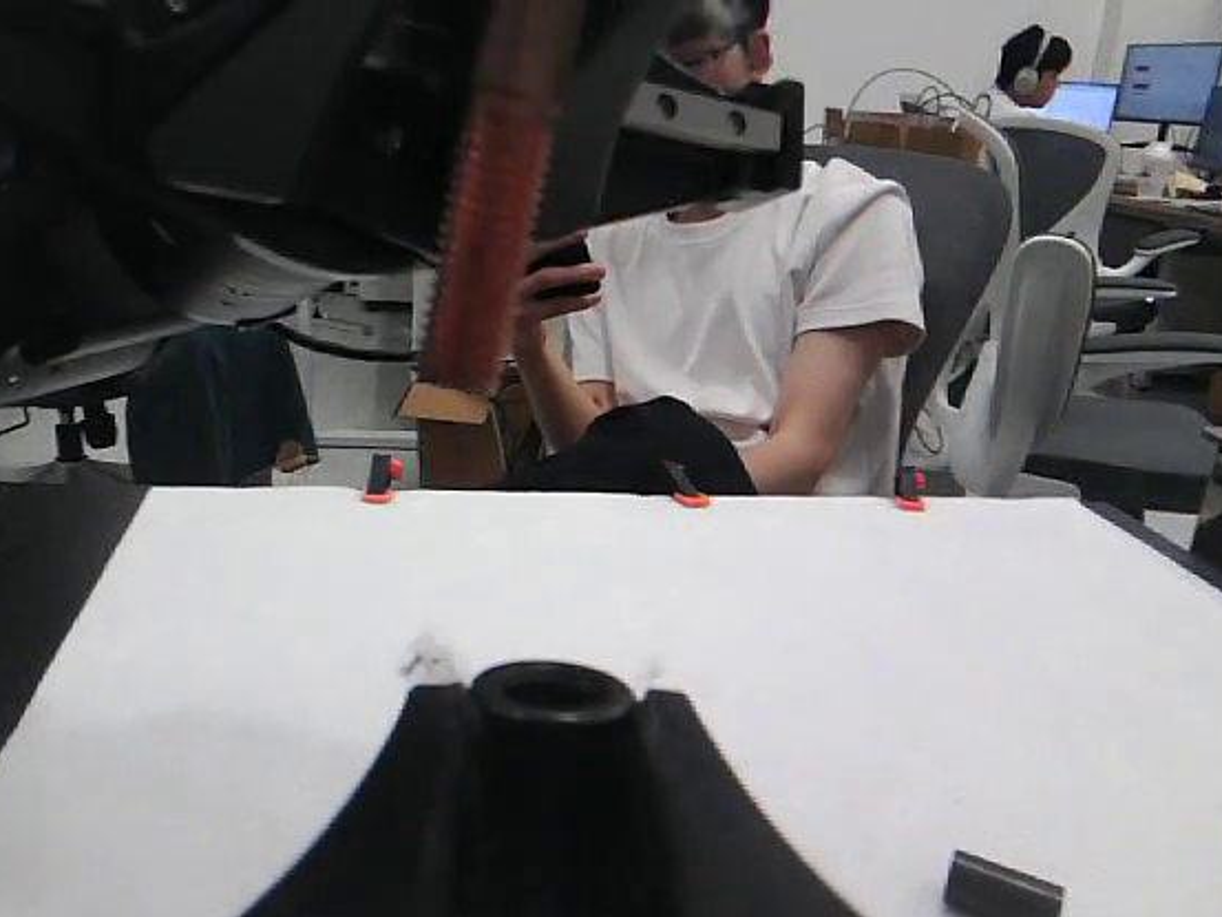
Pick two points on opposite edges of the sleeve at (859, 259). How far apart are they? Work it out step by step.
Physical span ≈ 12.7 cm
Edges: (859, 184), (859, 323)
Span in pixels = 323 − 184 = 139 px
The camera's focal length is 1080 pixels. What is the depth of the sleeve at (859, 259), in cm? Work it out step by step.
Depth = focal length × physical span ÷ span in pixels = 1080 × 12.7 ÷ 139 = 98.7 cm
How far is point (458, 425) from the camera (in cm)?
223.4
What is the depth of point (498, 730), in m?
0.101
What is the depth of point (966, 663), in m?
0.498
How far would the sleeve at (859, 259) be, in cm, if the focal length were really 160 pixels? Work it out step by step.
Depth = focal length × physical span ÷ span in pixels = 160 × 12.7 ÷ 139 = 14.6 cm
